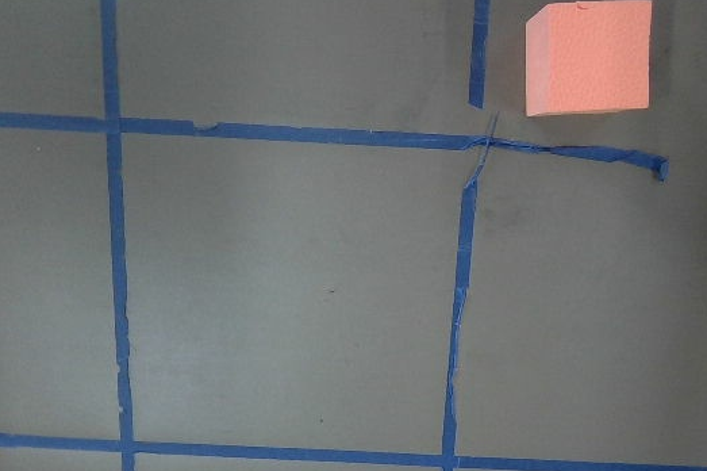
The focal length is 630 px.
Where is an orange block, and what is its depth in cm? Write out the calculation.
Position in the image: (588, 48)
Endpoints: (526, 58), (648, 58)
Span in pixels = 648 - 526 = 122 px
Actual span ≈ 7.5 cm
Distance = focal length * actual span / span in pixels = 630 * 7.5 / 122 = 38.7 cm
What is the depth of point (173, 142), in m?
0.426
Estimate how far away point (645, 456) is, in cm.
48.2
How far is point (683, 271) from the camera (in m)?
0.448
